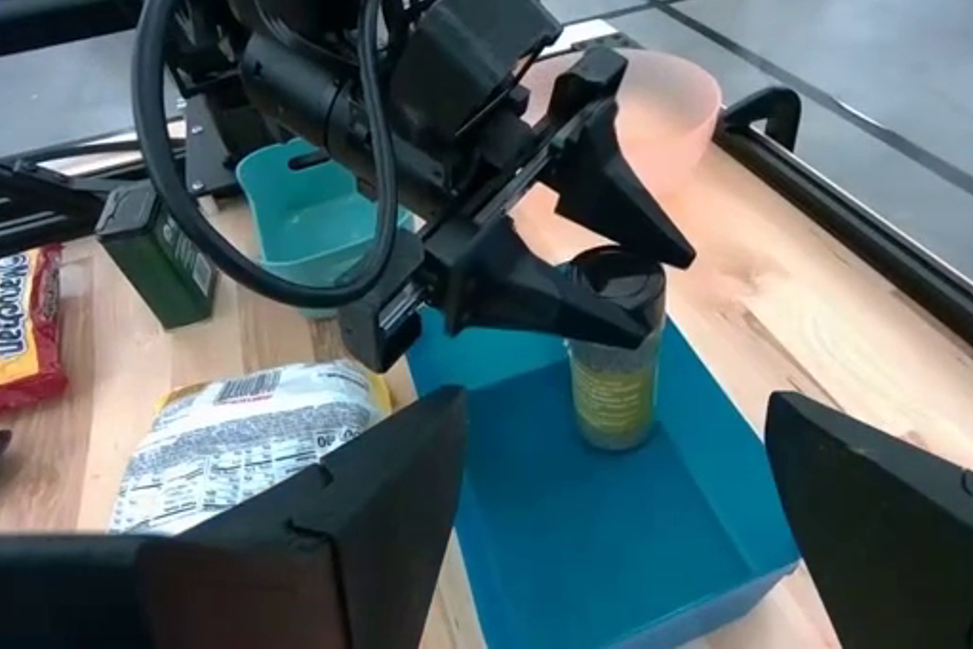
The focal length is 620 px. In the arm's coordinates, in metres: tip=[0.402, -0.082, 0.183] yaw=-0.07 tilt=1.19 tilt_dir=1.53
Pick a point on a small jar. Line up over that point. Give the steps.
Small jar: at (617, 372)
Going straight down, the gripper lands: below the image
Error right in the image ≈ 0.005 m
Error up in the image ≈ 0.121 m
Image right, in the arm's axes = (cos(yaw), sin(yaw)) = (cos(-0.07), sin(-0.07)) = (0.998, -0.070)
Image up, in the arm's axes = (-sin(yaw), cos(yaw)) = (0.070, 0.998)
Move = error right × image right + error up × image up = 0.005 × (0.998, -0.070) + 0.121 × (0.070, 0.998) = (0.013, 0.120) m
Target = tip + move = (0.402, -0.082) + (0.013, 0.120) = (0.415, 0.038) m
Distance to move = √(0.013² + 0.120²) = 0.121 m
Lined up before the move (within 0.02 m)? 0.121 ≥ 0.02, so no
